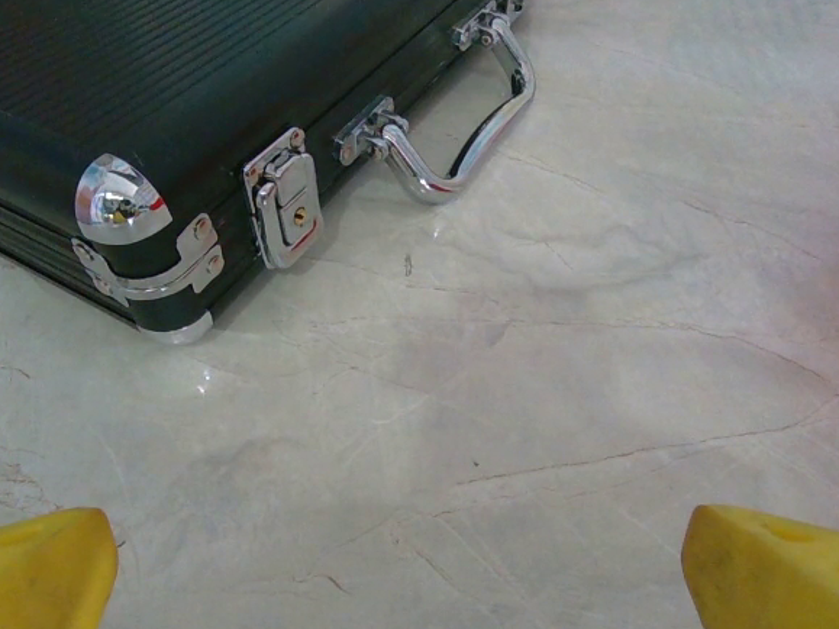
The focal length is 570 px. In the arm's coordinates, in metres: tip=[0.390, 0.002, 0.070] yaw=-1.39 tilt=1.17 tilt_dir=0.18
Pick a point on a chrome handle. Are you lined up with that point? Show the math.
Chrome handle: pixel (458, 113)
Going straight down, the gripper lands at: (392, 621)
Error right in the image ≈ 0.030 m
Error up in the image ≈ 0.207 m
Image right, in the arm's axes = (cos(yaw), sin(yaw)) = (cos(-1.39), sin(-1.39)) = (0.180, -0.984)
Image up, in the arm's axes = (-sin(yaw), cos(yaw)) = (0.984, 0.180)
Move = error right * image right + error up * image up = 0.030 * (0.180, -0.984) + 0.207 * (0.984, 0.180) = (0.209, 0.008) m
Target = tip + move = (0.390, 0.002) + (0.209, 0.008) = (0.599, 0.010) m
Length of the move = sqrt(0.209^2 + 0.008^2) = 0.209 m
Lined up (within 0.02 m)? 0.209 >= 0.02, so no
